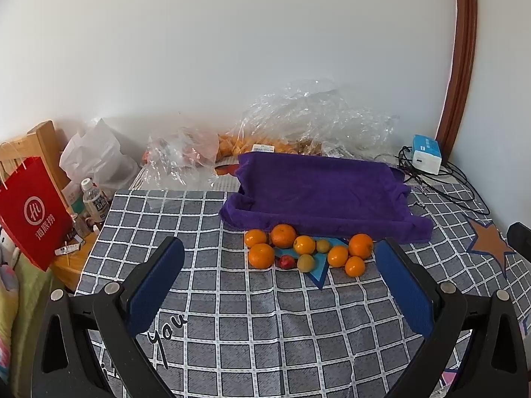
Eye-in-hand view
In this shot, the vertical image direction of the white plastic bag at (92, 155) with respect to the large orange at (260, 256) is up.
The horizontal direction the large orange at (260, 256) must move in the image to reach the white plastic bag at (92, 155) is left.
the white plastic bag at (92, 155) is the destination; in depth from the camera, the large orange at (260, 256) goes farther
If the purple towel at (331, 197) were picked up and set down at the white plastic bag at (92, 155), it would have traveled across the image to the left.
